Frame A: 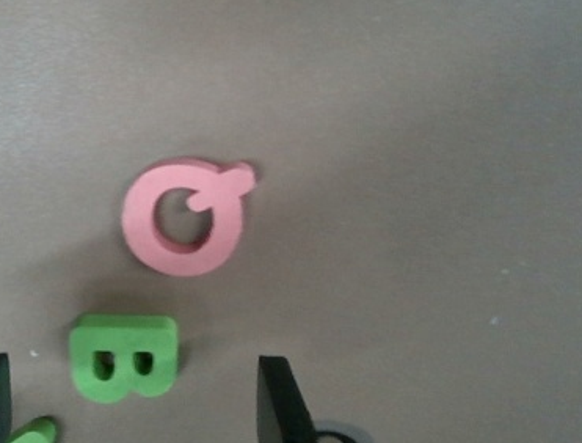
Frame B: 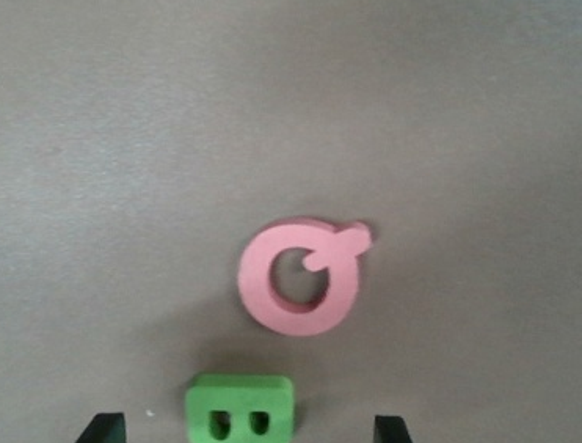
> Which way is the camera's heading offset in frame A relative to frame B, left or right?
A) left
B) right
B
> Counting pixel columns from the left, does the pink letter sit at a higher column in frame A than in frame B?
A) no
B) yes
A
